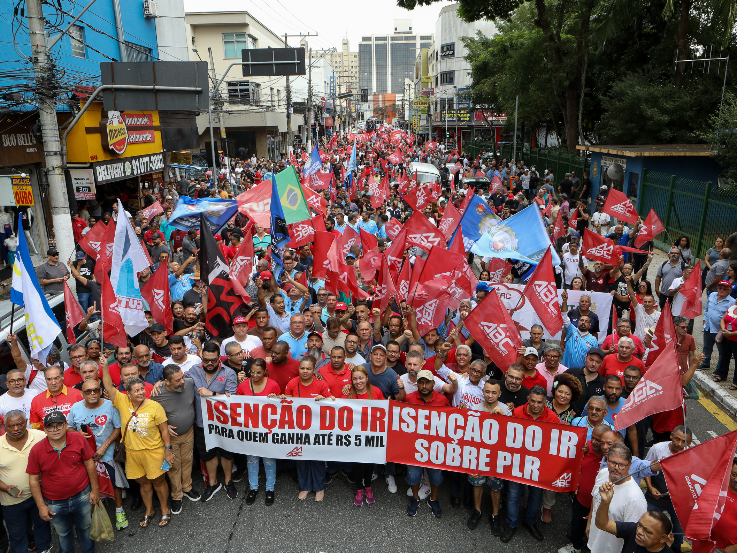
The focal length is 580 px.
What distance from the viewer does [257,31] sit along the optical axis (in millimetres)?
54416

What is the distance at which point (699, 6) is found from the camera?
2135cm

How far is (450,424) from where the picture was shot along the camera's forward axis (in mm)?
5717

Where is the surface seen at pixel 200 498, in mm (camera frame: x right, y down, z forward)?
(-1787, 2367, 6250)

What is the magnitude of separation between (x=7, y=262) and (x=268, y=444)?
1230 cm

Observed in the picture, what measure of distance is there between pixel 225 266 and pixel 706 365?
7.43m

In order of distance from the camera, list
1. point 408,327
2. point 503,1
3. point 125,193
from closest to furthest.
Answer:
point 408,327, point 125,193, point 503,1

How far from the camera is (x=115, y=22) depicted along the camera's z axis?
21.5 metres

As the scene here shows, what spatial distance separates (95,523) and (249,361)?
7.10 ft

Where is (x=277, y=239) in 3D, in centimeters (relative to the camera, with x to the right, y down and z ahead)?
(-172, -69, 1108)

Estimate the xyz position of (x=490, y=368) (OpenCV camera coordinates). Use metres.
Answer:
(1.47, 1.11, 7.04)

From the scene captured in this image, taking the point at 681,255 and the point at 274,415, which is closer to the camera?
the point at 274,415

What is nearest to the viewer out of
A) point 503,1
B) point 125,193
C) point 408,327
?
point 408,327

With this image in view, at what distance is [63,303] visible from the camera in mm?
8328

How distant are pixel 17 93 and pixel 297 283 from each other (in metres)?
9.28

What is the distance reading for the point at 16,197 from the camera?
12.8m

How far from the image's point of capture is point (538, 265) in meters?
7.64

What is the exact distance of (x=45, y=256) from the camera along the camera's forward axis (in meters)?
16.7

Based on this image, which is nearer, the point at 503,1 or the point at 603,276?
the point at 603,276

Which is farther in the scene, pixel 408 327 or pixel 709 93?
pixel 709 93

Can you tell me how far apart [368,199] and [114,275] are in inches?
418

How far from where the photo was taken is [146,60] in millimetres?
25247

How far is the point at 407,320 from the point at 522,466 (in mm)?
2930
